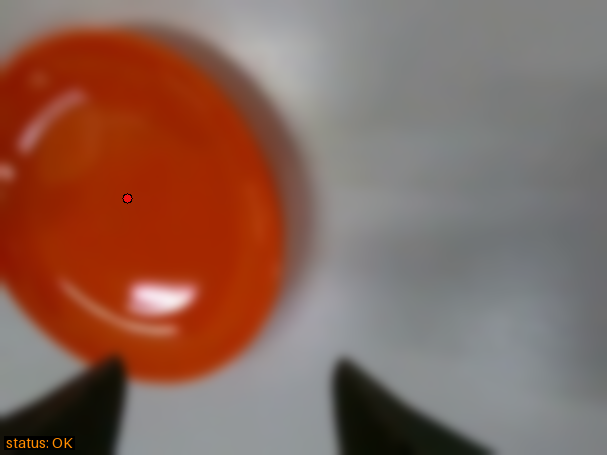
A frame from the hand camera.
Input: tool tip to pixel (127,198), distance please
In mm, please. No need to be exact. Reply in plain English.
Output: That's about 116 millimeters.
